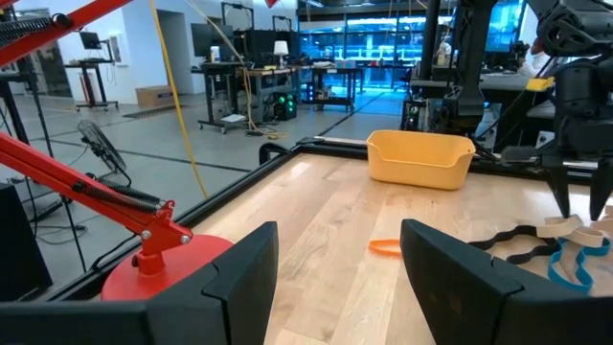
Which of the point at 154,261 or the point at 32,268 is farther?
the point at 32,268

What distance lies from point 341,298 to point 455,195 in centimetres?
34.8

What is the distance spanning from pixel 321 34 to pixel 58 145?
3870mm

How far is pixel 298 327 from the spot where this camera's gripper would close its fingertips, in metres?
0.224

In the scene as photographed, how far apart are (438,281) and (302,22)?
5.445 metres

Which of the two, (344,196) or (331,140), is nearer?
(344,196)

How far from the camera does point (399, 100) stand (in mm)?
5287

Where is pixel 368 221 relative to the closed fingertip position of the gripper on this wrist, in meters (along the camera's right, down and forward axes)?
(0.082, 0.053, 0.372)

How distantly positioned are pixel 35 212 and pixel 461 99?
109.64 inches

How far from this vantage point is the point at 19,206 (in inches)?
55.73

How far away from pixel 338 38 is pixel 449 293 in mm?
5281

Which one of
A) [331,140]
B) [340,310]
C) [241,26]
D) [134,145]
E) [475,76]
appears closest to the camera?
[340,310]

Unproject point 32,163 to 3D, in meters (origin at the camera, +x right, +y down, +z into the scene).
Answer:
(-0.234, -0.010, 0.260)

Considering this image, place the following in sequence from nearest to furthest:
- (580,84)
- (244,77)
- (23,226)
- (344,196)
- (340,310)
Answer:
1. (340,310)
2. (580,84)
3. (344,196)
4. (23,226)
5. (244,77)

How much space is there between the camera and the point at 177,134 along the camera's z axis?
4.397 metres

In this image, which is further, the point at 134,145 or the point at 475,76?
the point at 134,145

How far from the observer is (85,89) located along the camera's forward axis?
494.7cm

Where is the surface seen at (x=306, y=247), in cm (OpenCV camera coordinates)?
(-0.3, 9.7, 41.7)

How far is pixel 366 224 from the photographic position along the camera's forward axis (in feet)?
1.548

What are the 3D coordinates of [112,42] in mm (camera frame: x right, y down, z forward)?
(-3194, -2160, 4990)

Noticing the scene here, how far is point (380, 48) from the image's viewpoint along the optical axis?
15.619 ft

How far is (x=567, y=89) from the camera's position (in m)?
0.404

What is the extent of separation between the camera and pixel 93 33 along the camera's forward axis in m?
4.725

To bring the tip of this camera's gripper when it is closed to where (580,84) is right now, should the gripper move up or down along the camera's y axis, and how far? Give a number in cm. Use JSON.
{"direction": "up", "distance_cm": 13.5}

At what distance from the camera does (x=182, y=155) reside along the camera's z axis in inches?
137.28

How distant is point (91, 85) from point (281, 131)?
3.380 metres

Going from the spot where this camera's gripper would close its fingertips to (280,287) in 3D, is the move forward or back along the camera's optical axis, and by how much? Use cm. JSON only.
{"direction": "forward", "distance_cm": 23.5}
